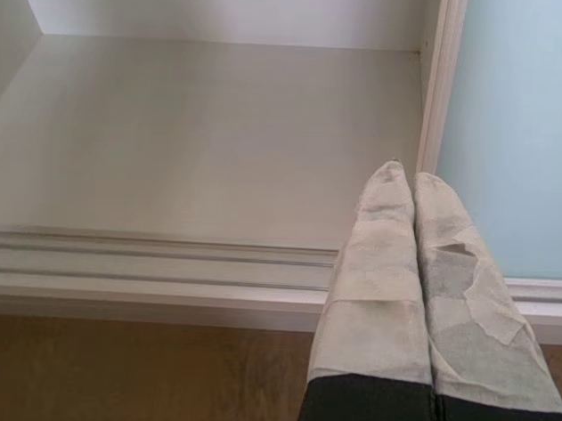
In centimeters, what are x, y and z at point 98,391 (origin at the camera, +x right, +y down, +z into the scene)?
(-24.3, 24.7, 81.0)

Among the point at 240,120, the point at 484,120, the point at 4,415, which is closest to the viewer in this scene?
the point at 484,120

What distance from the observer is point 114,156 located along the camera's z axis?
0.99m

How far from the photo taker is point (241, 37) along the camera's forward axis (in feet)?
3.84

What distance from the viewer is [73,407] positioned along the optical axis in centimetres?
79.8

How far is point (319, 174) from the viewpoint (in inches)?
36.59

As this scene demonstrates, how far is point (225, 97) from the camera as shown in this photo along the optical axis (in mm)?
1066

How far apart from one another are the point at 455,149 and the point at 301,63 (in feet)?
1.95

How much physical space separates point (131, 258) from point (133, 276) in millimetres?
31

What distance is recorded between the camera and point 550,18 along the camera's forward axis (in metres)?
0.45

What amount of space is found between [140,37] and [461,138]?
0.83 meters

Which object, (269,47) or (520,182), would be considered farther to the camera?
(269,47)

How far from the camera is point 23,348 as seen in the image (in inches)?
33.91

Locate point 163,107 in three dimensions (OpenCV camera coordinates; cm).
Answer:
(-20.3, -18.2, 105.7)

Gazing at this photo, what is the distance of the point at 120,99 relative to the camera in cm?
107.8

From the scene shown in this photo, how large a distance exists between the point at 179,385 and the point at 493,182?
49.9cm

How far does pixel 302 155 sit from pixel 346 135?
87 millimetres

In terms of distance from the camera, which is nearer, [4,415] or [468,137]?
[468,137]

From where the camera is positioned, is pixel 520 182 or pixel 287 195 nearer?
pixel 520 182

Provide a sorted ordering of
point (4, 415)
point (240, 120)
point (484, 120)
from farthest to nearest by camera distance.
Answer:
point (240, 120) > point (4, 415) > point (484, 120)

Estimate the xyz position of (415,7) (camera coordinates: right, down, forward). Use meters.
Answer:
(0.256, -0.382, 1.060)

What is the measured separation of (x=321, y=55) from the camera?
1136 millimetres

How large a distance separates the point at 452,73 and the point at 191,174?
0.54 meters
